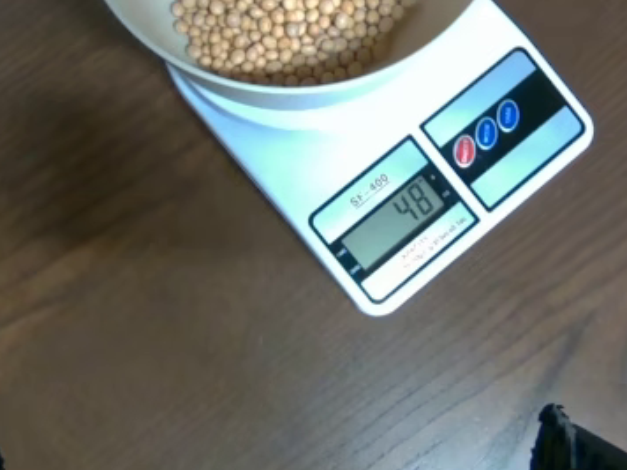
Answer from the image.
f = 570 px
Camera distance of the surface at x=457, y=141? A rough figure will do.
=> Close to 12 inches.
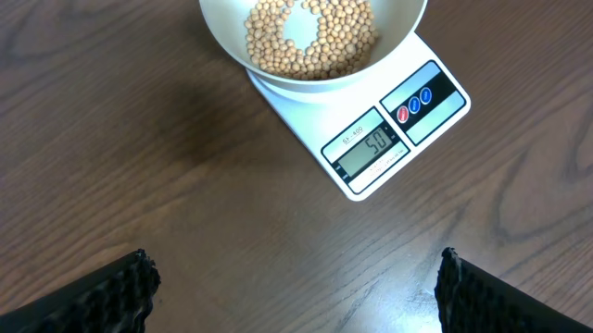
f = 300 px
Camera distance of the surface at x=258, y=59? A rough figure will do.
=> Close to 11 inches.
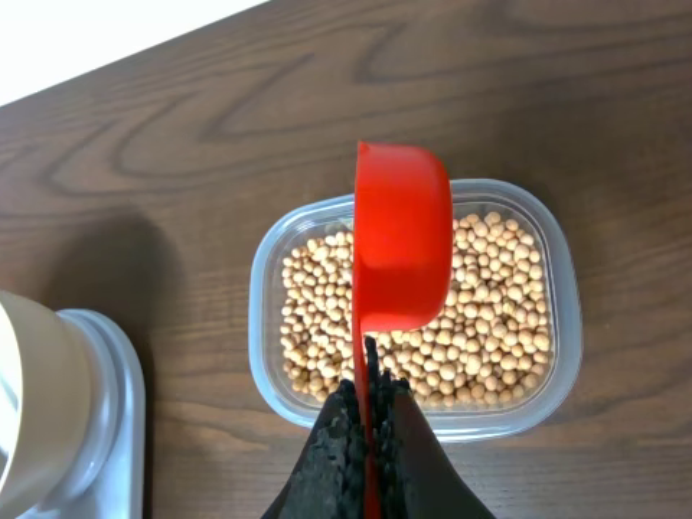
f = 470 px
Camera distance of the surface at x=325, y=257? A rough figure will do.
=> Close to 10 inches.
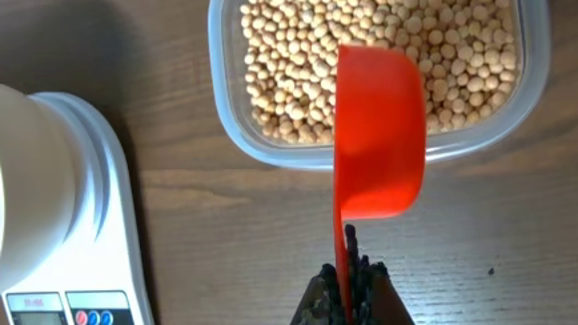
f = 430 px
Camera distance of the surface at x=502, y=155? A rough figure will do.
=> Close to 9 inches.
